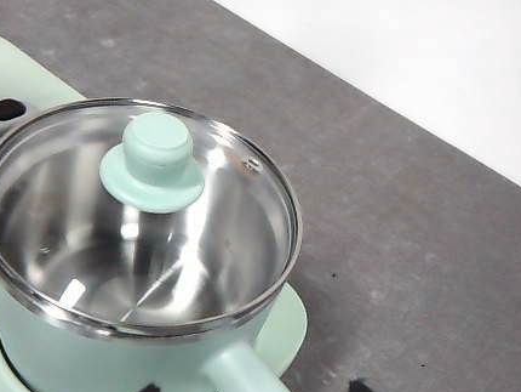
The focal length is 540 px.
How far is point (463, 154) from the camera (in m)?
0.66
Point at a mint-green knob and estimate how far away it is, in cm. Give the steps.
Position in the image: (150, 171)
Edge pixels: (134, 118), (162, 213)
Apparent size = sqrt((162 - 134)^2 + (213 - 118)^2) = 99 px
True size ≈ 4.4 cm
Depth = focal length * true size / apparent size = 540 * 4.4 / 99 = 24.0 cm
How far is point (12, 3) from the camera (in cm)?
63.1
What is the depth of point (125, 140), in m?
0.24
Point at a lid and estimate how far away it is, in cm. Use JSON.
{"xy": [201, 238], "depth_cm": 30.2}
